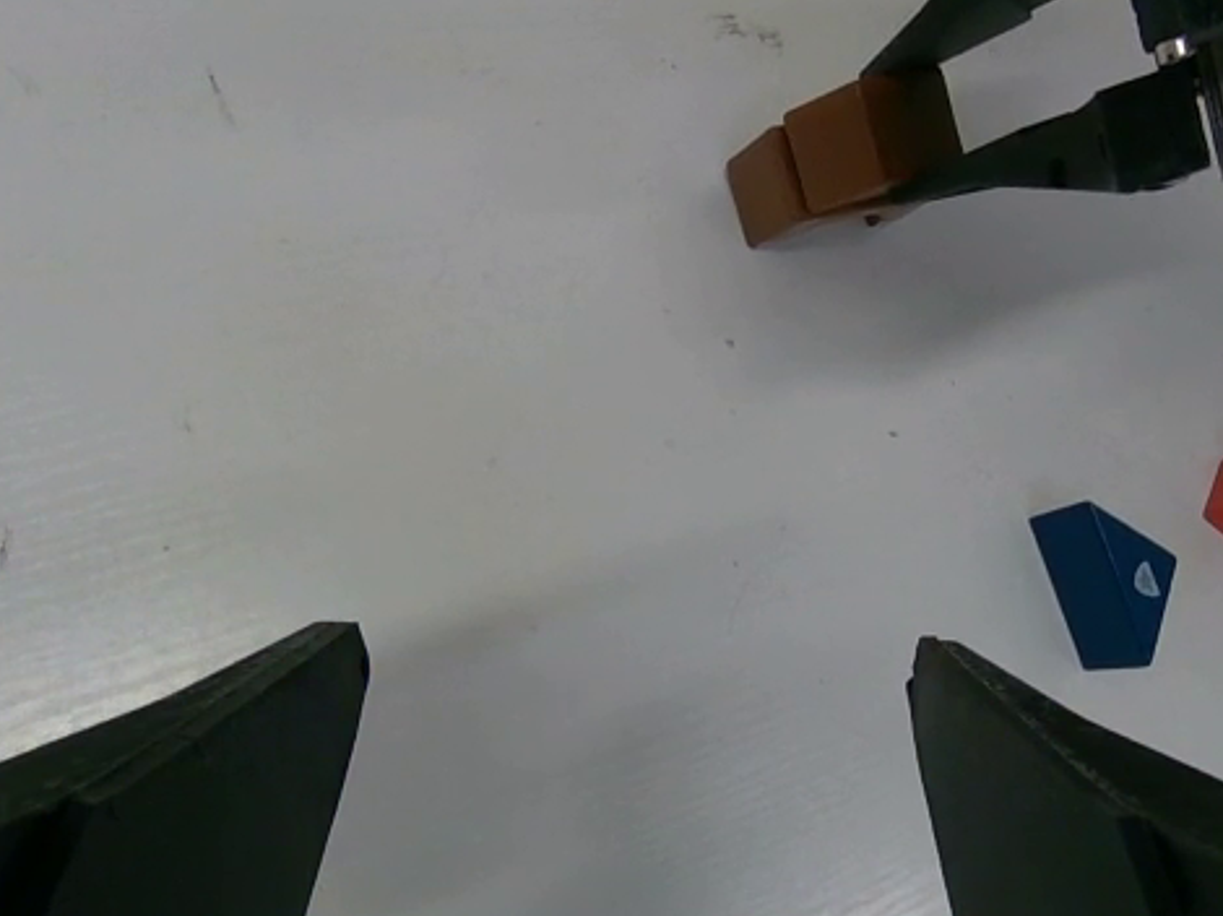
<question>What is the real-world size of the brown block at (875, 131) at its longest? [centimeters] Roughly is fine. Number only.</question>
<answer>5</answer>
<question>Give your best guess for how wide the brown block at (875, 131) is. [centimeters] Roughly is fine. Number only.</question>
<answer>3</answer>
